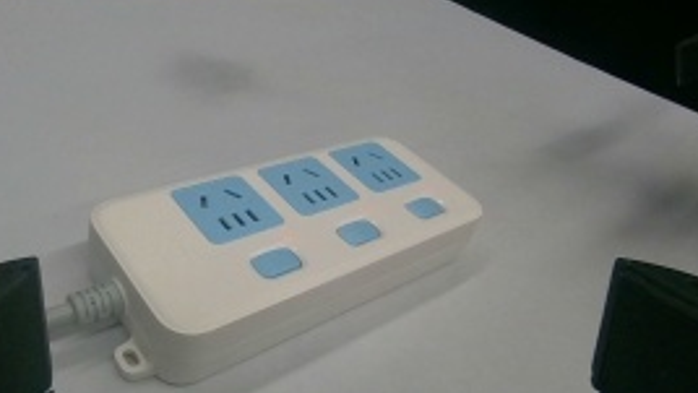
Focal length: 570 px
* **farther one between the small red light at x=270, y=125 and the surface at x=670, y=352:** No small red light in view
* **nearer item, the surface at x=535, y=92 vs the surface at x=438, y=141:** The surface at x=438, y=141
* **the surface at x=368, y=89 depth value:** 41.1 centimetres
